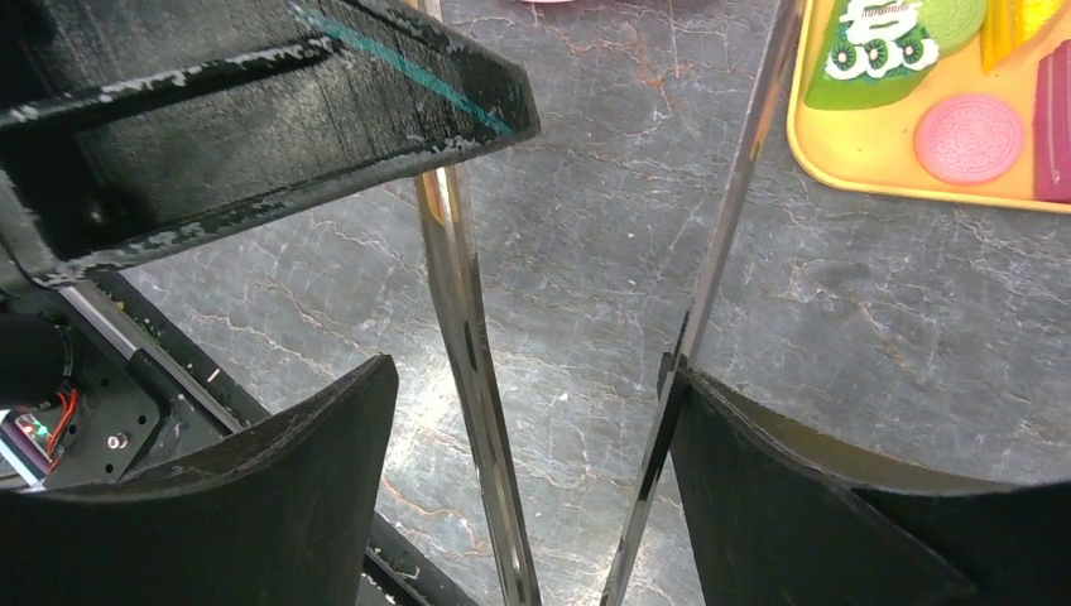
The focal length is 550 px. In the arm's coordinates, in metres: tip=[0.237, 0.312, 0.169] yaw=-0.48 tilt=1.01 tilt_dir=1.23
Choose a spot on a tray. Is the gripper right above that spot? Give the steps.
Tray: pixel (853, 145)
Where the gripper would land: (590, 366)
Offset right in the image ~ 0.138 m
Offset up in the image ~ 0.110 m
Image right, in the arm's axes = (cos(yaw), sin(yaw)) = (cos(-0.48), sin(-0.48)) = (0.887, -0.462)
Image up, in the arm's axes = (-sin(yaw), cos(yaw)) = (0.462, 0.887)
Move = offset right * image right + offset up * image up = 0.138 * (0.887, -0.462) + 0.110 * (0.462, 0.887) = (0.173, 0.034) m
Target = tip + move = (0.237, 0.312) + (0.173, 0.034) = (0.410, 0.346) m
Length of the move = sqrt(0.173**2 + 0.034**2) = 0.176 m
Lined up (within 0.02 m)? 0.176 >= 0.02, so no
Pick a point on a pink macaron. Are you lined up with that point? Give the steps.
Pink macaron: pixel (971, 133)
Where the gripper would land: (590, 366)
Offset right in the image ~ 0.188 m
Offset up in the image ~ 0.109 m
Image right, in the arm's axes = (cos(yaw), sin(yaw)) = (cos(-0.48), sin(-0.48)) = (0.887, -0.462)
Image up, in the arm's axes = (-sin(yaw), cos(yaw)) = (0.462, 0.887)
Move = offset right * image right + offset up * image up = 0.188 * (0.887, -0.462) + 0.109 * (0.462, 0.887) = (0.217, 0.010) m
Target = tip + move = (0.237, 0.312) + (0.217, 0.010) = (0.454, 0.322) m
Length of the move = sqrt(0.217**2 + 0.010**2) = 0.217 m
Lined up (within 0.02 m)? 0.217 >= 0.02, so no
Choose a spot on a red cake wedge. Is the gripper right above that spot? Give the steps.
Red cake wedge: pixel (1046, 104)
Where the gripper would land: (590, 366)
Offset right in the image ~ 0.219 m
Offset up in the image ~ 0.119 m
Image right, in the arm's axes = (cos(yaw), sin(yaw)) = (cos(-0.48), sin(-0.48)) = (0.887, -0.462)
Image up, in the arm's axes = (-sin(yaw), cos(yaw)) = (0.462, 0.887)
Move = offset right * image right + offset up * image up = 0.219 * (0.887, -0.462) + 0.119 * (0.462, 0.887) = (0.249, 0.004) m
Target = tip + move = (0.237, 0.312) + (0.249, 0.004) = (0.486, 0.316) m
Length of the move = sqrt(0.249**2 + 0.004**2) = 0.249 m
Lined up (within 0.02 m)? 0.249 >= 0.02, so no
